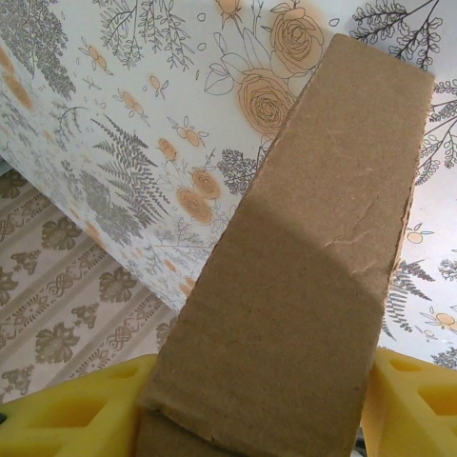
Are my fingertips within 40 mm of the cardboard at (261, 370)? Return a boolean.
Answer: true
